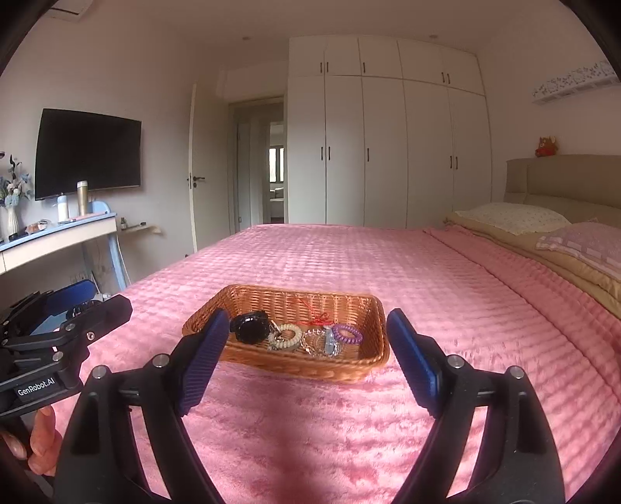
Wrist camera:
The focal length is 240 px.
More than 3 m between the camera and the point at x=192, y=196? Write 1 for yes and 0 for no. 0
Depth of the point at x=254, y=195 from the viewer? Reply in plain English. The camera is separated from the point at x=254, y=195 by 4.0 m.
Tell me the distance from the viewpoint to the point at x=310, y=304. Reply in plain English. From where the picture was taken, the point at x=310, y=304 is about 0.4 m away.
